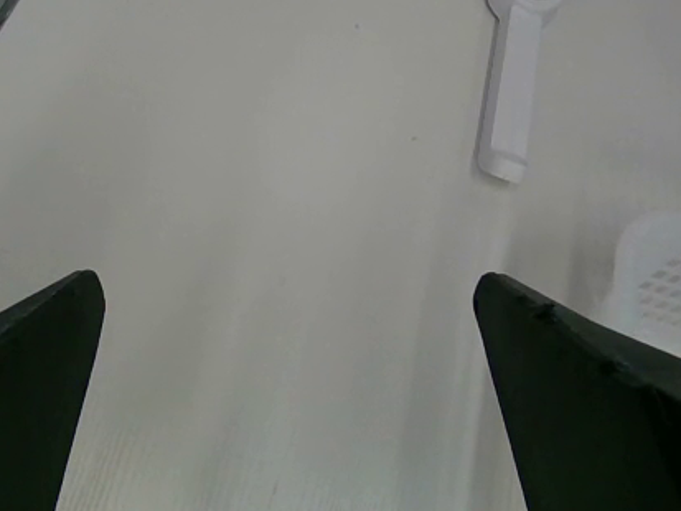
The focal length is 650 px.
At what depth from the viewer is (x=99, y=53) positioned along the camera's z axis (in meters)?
0.450

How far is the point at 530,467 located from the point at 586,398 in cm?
3.0

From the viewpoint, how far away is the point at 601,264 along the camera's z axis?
0.478 meters

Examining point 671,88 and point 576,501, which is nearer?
point 576,501

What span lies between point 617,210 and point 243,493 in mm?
339

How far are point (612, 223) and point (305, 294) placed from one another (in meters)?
0.242

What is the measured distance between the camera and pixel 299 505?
0.384 metres

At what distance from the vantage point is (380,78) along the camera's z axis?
49.2cm

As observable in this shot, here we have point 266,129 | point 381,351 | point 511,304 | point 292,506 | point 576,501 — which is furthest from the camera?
point 266,129

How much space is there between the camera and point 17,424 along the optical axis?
103 millimetres

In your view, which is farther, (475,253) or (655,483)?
(475,253)

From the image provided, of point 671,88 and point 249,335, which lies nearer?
point 249,335

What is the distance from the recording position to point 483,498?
1.337 ft

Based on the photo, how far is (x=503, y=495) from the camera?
0.410m

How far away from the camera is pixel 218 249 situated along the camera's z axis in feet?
1.384

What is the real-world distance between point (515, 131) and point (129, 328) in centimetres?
30.5

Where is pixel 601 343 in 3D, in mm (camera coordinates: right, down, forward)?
(41, 14, 104)

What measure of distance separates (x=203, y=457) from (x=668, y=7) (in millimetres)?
549

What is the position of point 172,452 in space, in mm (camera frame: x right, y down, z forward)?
(-98, 115, 377)

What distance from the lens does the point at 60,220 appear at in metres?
0.406

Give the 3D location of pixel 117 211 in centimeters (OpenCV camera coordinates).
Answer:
(-14.7, -2.9, 41.6)

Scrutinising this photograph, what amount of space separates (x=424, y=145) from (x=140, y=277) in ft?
0.740

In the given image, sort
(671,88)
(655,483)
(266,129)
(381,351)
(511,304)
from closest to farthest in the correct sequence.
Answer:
(655,483)
(511,304)
(381,351)
(266,129)
(671,88)
